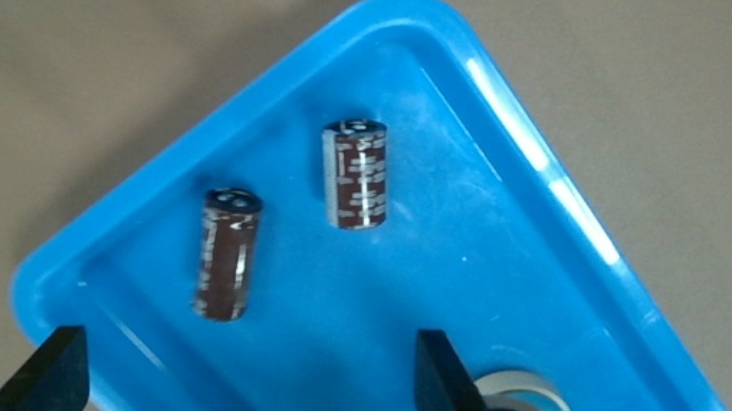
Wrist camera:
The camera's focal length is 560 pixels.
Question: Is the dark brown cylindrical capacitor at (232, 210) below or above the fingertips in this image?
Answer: Above

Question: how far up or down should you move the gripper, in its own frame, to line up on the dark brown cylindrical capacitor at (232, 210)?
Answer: Up: 2.4 centimeters

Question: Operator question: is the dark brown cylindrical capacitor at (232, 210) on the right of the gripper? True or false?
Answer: False

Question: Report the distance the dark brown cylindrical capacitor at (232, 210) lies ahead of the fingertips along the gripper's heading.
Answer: 10.1 centimeters

